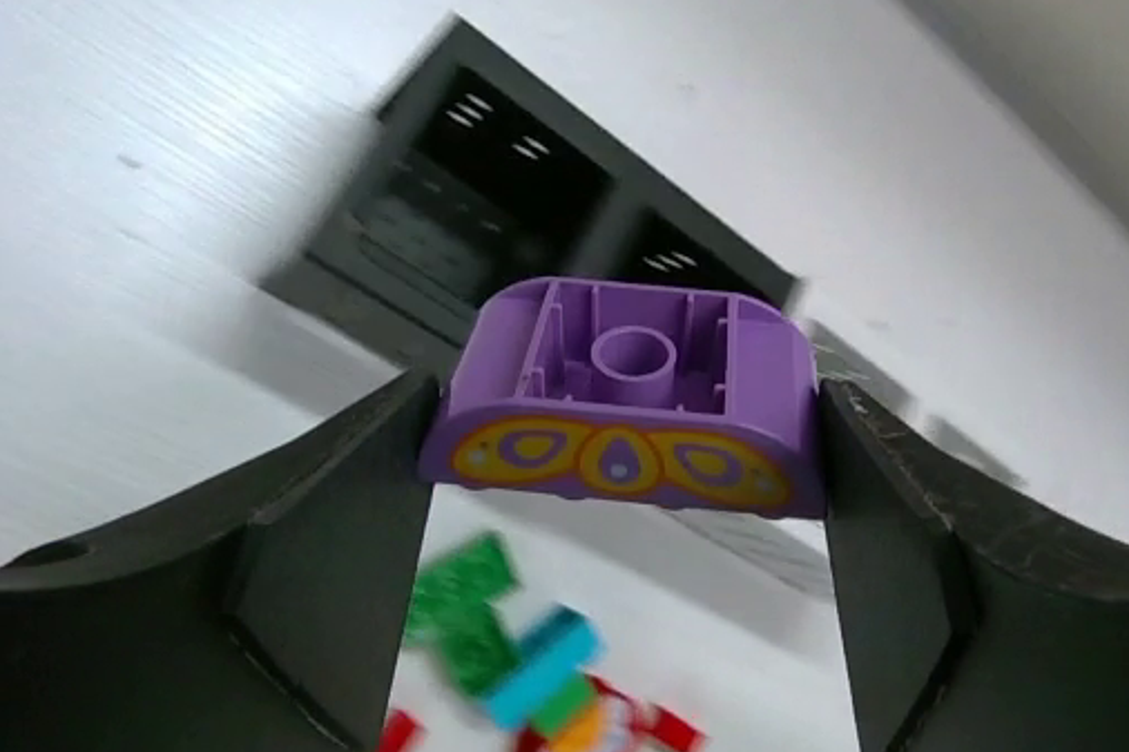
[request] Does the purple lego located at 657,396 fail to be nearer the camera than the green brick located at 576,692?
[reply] no
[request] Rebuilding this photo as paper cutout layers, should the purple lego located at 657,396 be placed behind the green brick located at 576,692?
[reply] no
